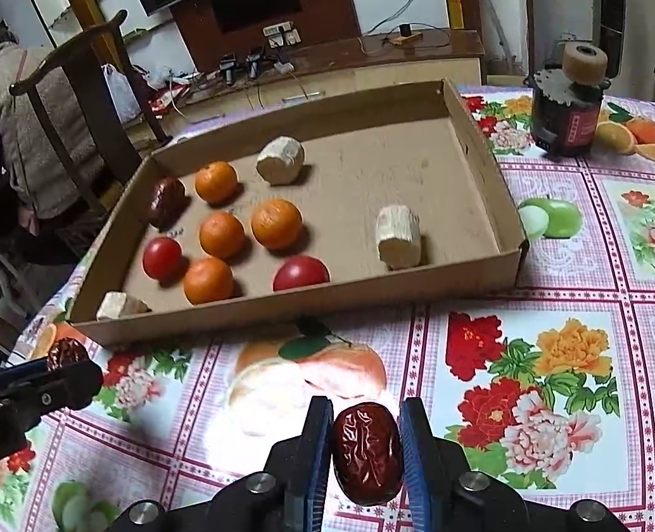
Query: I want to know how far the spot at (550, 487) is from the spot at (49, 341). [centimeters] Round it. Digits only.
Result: 38
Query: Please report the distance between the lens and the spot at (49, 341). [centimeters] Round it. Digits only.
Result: 28
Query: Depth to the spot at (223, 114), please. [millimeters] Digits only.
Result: 1989
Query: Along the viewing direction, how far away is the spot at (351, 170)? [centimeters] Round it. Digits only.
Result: 30
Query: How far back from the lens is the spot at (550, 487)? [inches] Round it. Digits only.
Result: 5
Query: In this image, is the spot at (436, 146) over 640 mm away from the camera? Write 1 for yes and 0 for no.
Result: 0
